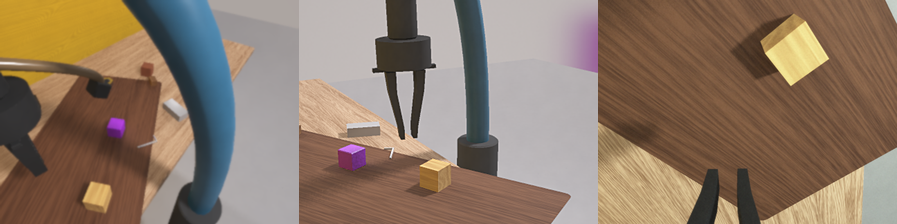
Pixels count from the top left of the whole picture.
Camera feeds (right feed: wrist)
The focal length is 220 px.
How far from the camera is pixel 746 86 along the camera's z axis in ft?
0.80

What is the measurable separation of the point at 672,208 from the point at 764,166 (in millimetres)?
171

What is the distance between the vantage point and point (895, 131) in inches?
11.42

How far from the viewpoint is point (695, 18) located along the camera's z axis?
0.669 ft

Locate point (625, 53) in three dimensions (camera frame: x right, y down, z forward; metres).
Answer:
(-0.122, -0.058, 0.218)

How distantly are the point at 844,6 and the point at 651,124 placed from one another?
0.810 ft

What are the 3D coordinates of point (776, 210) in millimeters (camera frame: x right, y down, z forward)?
(49, 169, 372)

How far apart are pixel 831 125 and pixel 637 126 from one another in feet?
0.80

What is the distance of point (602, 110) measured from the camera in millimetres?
251

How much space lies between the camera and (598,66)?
22.4 centimetres

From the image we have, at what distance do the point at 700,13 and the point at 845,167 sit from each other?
28.5 centimetres

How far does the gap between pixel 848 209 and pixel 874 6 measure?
12.92 inches

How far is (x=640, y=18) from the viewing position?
0.661 ft

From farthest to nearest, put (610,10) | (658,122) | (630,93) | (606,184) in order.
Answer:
(606,184)
(658,122)
(630,93)
(610,10)

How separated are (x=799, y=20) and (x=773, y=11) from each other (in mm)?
34

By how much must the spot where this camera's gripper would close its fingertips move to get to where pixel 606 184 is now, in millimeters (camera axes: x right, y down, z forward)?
(-192, 59, 168)

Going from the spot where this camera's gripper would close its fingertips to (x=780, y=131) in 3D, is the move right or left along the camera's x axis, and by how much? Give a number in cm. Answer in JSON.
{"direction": "right", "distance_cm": 5.6}

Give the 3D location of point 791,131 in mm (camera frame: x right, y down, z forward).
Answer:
(57, 25, 281)

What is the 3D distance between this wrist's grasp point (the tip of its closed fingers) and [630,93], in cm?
16.3

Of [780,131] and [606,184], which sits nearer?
[780,131]

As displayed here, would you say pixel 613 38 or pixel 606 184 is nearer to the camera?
pixel 613 38

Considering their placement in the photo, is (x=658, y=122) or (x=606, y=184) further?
(x=606, y=184)

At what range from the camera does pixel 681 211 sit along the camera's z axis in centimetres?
36.0

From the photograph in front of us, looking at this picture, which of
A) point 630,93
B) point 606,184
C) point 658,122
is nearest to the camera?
point 630,93

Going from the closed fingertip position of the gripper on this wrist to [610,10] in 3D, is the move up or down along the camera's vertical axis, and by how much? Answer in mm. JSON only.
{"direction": "up", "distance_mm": 138}

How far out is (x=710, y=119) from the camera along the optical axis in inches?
10.45

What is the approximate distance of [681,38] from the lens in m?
0.21
